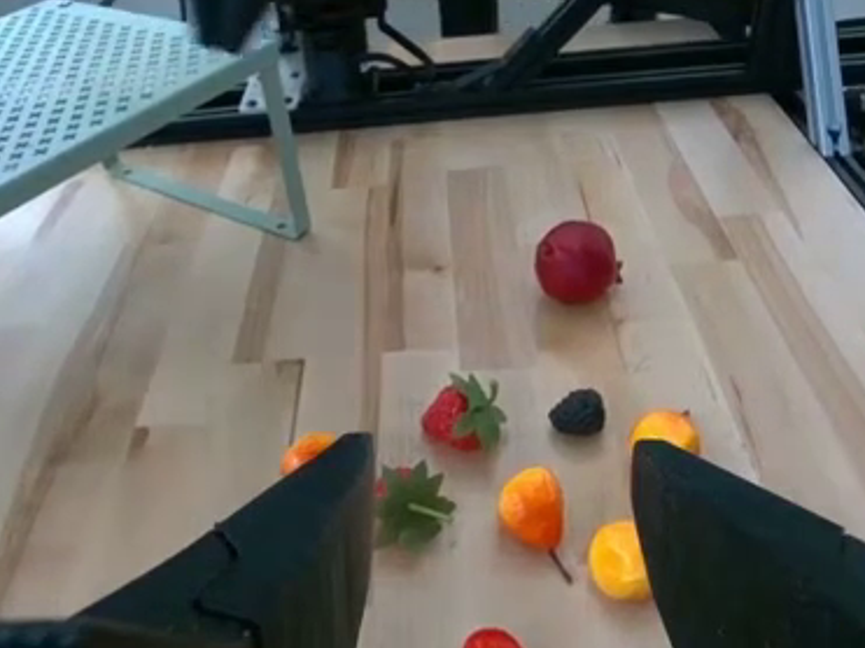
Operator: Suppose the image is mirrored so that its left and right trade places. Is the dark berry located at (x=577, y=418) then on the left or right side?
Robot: left
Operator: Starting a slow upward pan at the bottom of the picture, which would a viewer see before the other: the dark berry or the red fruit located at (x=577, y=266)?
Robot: the dark berry
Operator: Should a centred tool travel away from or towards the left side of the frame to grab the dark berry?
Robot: away from
